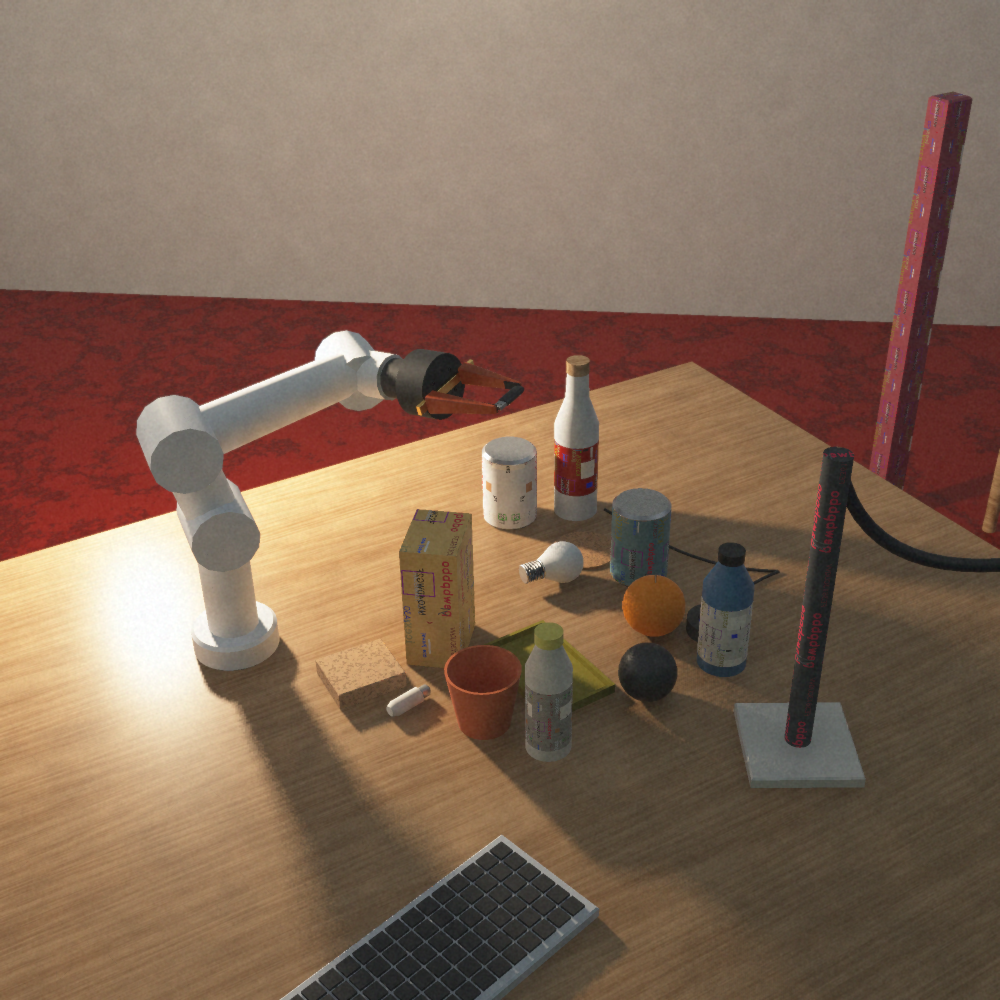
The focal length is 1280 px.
<question>Is it the box at (360, 673) or the spot at (103, 19) that's closer to the camera?</question>
<answer>box at (360, 673)</answer>
<question>Estimate how far from the lens the plug at (509, 397) is. I need it in metres.</question>
<answer>1.53</answer>
<question>Estimate the real-world distance between the box at (360, 673) and the plug at (509, 397). I need it in metres.</question>
<answer>0.37</answer>
<question>how far away is the can at (509, 483) from the spot at (103, 19)
I need it in metres.</question>
<answer>2.56</answer>
<question>how far away is the bottle at (548, 696) from the camera in this shot
I need it in metres.</question>
<answer>1.33</answer>
<question>Is the can at (509, 483) nearer than 3 m to the camera or not? Return a boolean.</question>
<answer>True</answer>
<question>Along the optical axis, what's the offset from the spot at (926, 320) to the spot at (620, 35), in metres?</question>
<answer>0.82</answer>
<question>distance from camera to the spot at (69, 191), in metres?</question>
<answer>3.88</answer>
